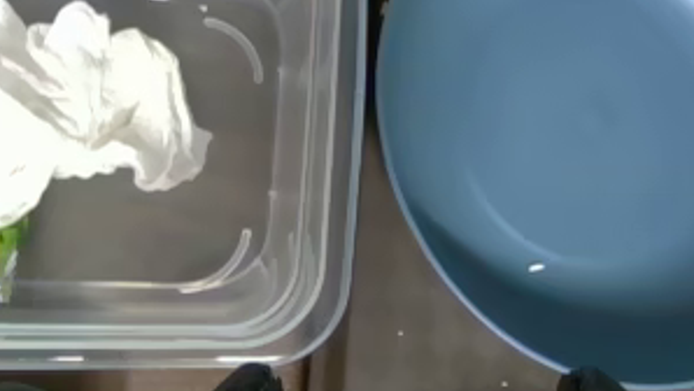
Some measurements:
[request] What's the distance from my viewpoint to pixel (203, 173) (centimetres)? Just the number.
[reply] 28.1
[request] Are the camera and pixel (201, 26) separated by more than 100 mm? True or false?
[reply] True.
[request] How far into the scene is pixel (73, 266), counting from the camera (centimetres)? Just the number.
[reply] 26.9
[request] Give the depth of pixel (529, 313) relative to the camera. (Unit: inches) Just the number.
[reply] 11.0
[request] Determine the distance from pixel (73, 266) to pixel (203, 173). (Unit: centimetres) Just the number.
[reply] 5.3
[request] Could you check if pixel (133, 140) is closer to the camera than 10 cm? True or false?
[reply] False.
